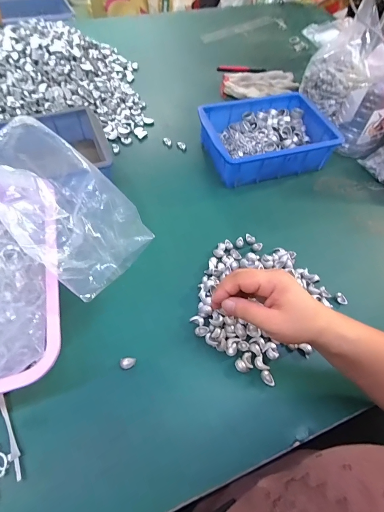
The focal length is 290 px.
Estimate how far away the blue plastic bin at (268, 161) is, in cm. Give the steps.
Endpoints: (206, 152), (335, 126)
True size ≈ 27.1 cm
Size in the image = √((335 − 206)² + (152 − 126)²) = 132 px
Distance = focal length × true size ÷ size in the image = 290 × 27.1 ÷ 132 = 59.5 cm
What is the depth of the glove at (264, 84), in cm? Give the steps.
Endpoints: (220, 87), (298, 84)
True size ≈ 20.3 cm
Size in the image = √((298 − 220)² + (87 − 84)²) = 78 px
Distance = focal length × true size ÷ size in the image = 290 × 20.3 ÷ 78 = 75.5 cm
